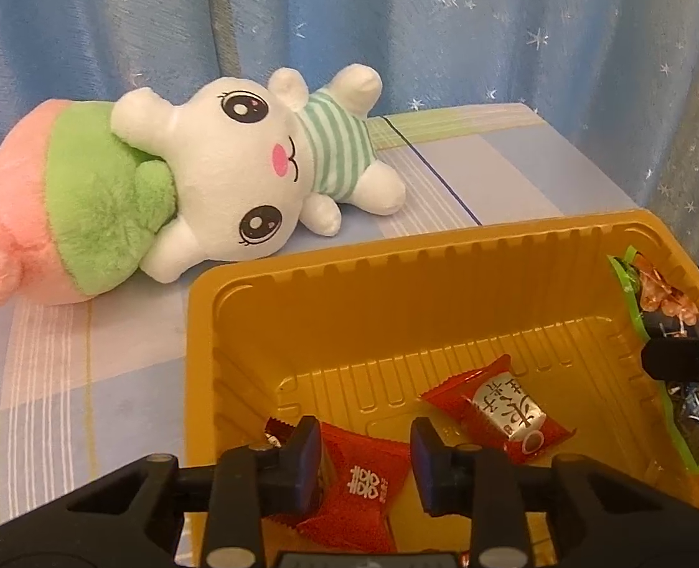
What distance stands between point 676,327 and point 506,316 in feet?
0.350

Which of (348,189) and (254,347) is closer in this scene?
(254,347)

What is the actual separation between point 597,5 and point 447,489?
71.2 centimetres

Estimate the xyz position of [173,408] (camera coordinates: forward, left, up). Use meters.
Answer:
(0.245, 0.101, -0.069)

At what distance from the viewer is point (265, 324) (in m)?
0.233

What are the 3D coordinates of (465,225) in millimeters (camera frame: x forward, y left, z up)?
(342, -87, 44)

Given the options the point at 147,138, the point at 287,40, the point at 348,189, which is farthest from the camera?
the point at 287,40

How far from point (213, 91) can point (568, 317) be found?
26.3cm

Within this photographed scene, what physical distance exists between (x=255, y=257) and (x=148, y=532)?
0.808 feet

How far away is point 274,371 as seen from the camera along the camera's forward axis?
24.7 centimetres

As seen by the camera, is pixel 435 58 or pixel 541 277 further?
pixel 435 58

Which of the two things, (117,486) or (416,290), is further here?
(416,290)

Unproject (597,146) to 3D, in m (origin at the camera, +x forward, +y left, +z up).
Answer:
(0.699, -0.423, 0.244)

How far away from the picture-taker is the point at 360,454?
0.199 metres

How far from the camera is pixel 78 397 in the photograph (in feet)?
0.817

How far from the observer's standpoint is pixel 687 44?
48.0cm

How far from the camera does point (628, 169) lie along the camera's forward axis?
0.676 meters

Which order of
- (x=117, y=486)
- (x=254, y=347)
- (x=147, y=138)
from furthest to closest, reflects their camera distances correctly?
(x=147, y=138) > (x=254, y=347) > (x=117, y=486)

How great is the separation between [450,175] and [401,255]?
18.9cm

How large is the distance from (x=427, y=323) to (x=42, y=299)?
0.802 ft

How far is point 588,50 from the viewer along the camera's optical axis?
0.580m

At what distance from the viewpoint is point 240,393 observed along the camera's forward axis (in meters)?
0.205

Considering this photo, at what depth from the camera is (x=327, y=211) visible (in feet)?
1.068
